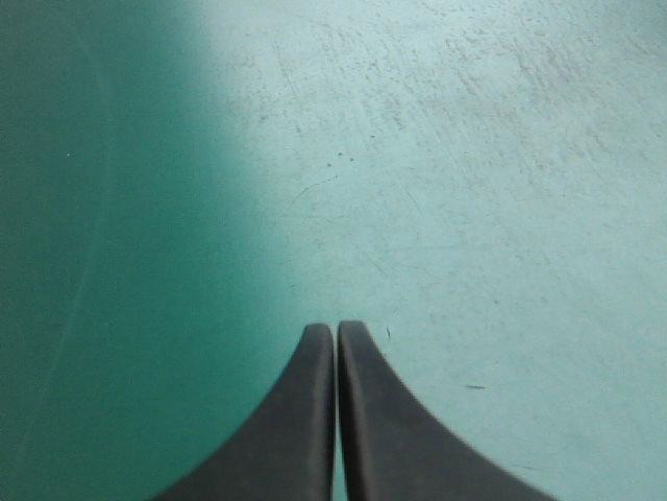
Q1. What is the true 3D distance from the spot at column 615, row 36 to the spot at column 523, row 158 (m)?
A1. 0.174 metres.

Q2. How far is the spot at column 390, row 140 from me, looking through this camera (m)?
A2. 0.383 metres.

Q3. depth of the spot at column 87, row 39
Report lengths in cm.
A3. 52.0 centimetres.

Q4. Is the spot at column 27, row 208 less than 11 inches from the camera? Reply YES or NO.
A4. NO.

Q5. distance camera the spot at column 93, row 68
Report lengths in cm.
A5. 48.4 centimetres.

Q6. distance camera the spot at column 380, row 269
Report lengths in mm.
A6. 310 millimetres.

